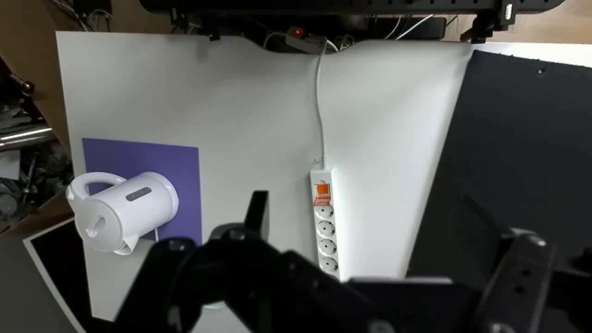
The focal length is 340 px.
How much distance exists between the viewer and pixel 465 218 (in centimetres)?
14.7

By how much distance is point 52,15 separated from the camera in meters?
1.279

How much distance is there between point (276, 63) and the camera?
689mm

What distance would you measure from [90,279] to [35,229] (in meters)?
0.617

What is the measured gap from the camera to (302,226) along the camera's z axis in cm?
77.1

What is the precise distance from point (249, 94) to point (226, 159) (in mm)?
158

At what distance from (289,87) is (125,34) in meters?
0.389

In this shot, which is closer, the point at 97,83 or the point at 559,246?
the point at 559,246

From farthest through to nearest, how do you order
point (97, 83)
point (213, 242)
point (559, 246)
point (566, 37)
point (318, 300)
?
point (97, 83) > point (559, 246) > point (566, 37) > point (213, 242) > point (318, 300)

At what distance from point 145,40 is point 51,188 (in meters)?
0.917

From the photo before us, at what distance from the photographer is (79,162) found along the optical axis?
87.0cm

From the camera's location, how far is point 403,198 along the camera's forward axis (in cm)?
70.3

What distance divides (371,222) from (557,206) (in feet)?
1.127

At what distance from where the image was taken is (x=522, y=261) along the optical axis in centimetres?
9.7

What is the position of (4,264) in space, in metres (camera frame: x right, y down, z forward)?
(-1.097, 0.360, 1.272)

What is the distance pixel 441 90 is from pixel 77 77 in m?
0.813

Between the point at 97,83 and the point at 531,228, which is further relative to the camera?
the point at 97,83

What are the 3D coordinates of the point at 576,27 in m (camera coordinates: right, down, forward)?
(0.486, -0.246, 0.594)

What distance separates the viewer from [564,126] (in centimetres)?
60.1

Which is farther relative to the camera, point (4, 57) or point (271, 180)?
point (4, 57)

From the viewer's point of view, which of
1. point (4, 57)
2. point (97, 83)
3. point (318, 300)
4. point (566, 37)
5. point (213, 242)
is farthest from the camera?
point (4, 57)

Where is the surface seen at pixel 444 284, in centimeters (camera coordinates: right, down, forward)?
(4.2, 3.3, 9.7)

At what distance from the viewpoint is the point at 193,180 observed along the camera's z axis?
2.645 ft
